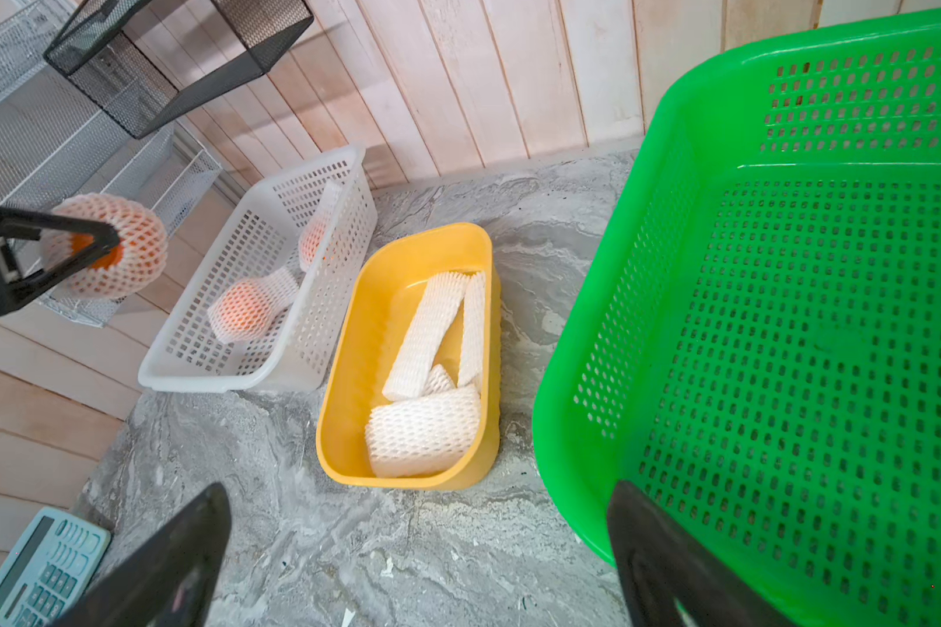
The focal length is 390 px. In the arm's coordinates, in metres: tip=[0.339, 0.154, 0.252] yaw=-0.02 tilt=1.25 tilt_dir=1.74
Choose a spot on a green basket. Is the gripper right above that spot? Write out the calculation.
Green basket: pixel (630, 227)
Where the gripper would land: (604, 607)
Offset right in the picture ≈ 0.090 m
Offset up in the picture ≈ 0.192 m
Picture right, in the arm's axes = (cos(yaw), sin(yaw)) = (cos(-0.02), sin(-0.02)) = (1.000, -0.020)
Picture up, in the arm's axes = (-sin(yaw), cos(yaw)) = (0.020, 1.000)
Move = offset right * picture right + offset up * picture up = 0.090 * (1.000, -0.020) + 0.192 * (0.020, 1.000) = (0.094, 0.190) m
New position = tip + move = (0.339, 0.154) + (0.094, 0.190) = (0.433, 0.344) m
Length of the move = sqrt(0.094^2 + 0.190^2) = 0.212 m
Lined up (within 0.02 m)? 0.212 >= 0.02, so no
